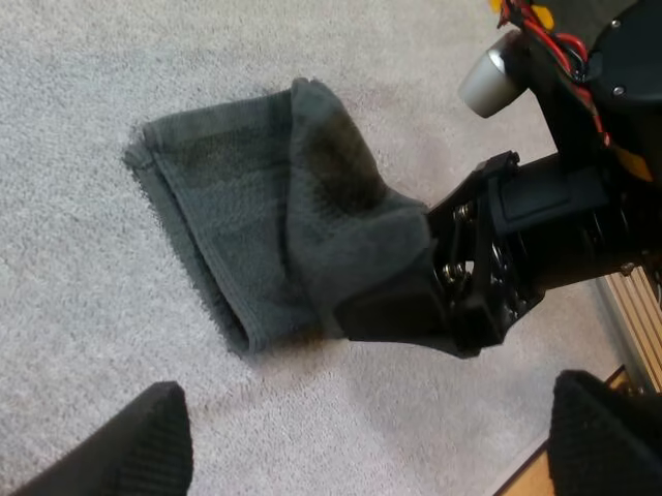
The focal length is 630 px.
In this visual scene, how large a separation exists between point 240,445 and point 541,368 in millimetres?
269

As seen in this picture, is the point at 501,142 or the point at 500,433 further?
the point at 501,142

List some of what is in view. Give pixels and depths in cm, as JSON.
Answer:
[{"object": "towel", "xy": [217, 196], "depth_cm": 34.8}]

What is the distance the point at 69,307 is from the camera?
0.282 m

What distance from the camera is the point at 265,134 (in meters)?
0.380

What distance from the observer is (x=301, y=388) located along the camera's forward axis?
34.6cm

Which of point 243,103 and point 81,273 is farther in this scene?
point 243,103

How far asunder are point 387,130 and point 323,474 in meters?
0.245

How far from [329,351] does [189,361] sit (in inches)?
3.42

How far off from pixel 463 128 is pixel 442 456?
265mm

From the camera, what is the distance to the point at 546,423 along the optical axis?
18.58 inches

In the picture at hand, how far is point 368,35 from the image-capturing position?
1.571 ft

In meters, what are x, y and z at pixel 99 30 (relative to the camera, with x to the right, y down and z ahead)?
(-0.129, -0.121, 0.334)

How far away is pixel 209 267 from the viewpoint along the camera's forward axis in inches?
13.01

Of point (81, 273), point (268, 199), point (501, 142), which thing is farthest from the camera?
point (501, 142)

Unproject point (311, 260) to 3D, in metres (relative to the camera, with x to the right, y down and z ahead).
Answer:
(-0.017, 0.001, 0.325)

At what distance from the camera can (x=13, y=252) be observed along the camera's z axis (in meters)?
0.275

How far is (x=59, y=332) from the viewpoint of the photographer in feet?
0.908
